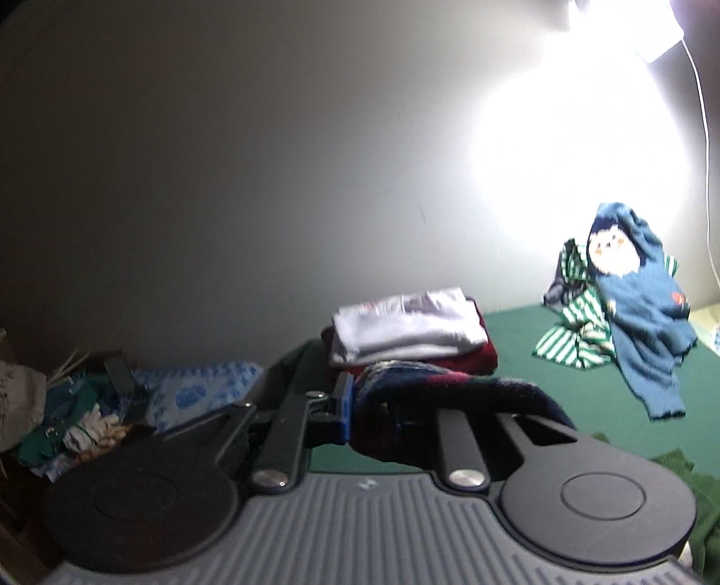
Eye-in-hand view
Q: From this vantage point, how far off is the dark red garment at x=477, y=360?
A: 48.4 cm
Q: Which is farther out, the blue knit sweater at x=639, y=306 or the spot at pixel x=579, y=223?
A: the spot at pixel x=579, y=223
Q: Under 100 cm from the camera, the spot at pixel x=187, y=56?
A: yep
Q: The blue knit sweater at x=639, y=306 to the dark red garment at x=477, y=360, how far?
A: 31.0 cm
